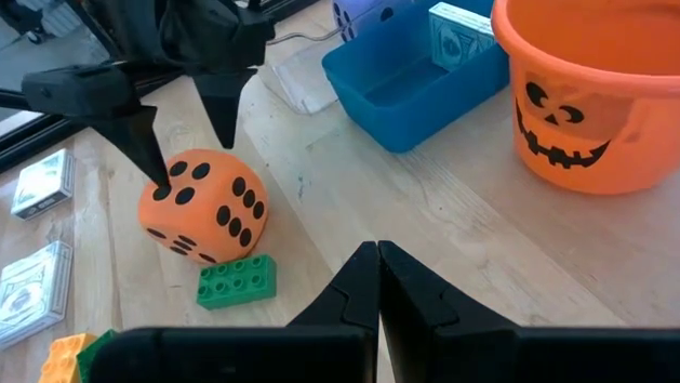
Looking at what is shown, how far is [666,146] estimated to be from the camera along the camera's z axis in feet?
0.65

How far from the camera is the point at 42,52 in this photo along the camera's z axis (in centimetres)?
325.8

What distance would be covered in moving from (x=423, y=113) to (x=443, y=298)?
0.28 metres

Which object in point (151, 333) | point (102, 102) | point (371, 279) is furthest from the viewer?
point (102, 102)

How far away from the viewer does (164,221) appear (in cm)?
27.0

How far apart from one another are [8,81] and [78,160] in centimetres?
371.1

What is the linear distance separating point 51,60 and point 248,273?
12.900 feet

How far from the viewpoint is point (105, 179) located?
0.46 metres

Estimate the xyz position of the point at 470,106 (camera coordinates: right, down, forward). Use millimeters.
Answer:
(134, -87, 355)

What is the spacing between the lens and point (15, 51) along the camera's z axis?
3.45 metres

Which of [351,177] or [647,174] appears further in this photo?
[351,177]

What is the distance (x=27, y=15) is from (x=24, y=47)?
0.49m

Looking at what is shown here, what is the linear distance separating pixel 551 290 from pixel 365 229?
0.15m

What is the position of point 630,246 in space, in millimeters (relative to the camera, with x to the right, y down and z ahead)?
(206, 39, 243)

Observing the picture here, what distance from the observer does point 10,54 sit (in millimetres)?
3422

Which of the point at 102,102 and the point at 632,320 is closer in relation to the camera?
the point at 102,102

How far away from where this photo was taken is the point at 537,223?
270 millimetres

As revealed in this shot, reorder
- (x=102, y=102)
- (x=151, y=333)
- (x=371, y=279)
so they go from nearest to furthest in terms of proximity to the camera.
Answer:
(x=151, y=333)
(x=371, y=279)
(x=102, y=102)

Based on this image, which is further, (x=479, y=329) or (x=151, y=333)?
(x=479, y=329)

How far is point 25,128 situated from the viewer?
555mm

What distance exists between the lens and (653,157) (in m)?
0.21

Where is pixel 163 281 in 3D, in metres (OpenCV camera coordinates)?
(-0.168, 0.086, 0.331)

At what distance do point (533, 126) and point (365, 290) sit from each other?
22.6 cm
